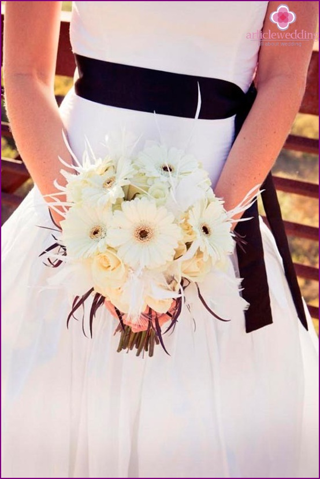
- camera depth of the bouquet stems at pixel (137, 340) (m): 1.337
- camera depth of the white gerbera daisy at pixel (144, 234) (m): 1.179
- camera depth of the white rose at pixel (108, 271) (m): 1.187
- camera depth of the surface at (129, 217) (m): 1.176
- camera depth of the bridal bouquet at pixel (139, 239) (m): 1.177
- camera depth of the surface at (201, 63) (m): 1.363
